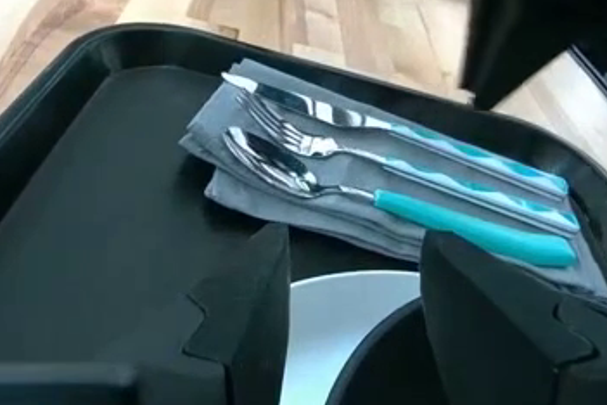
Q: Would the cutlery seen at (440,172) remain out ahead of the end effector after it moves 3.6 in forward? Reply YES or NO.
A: YES.
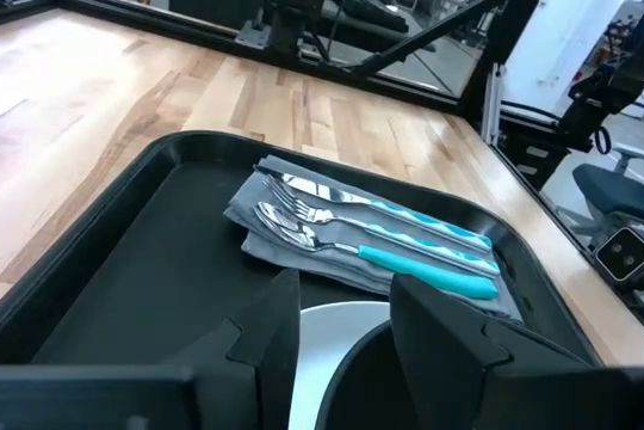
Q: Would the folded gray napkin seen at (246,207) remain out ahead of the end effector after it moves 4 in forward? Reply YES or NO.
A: YES.
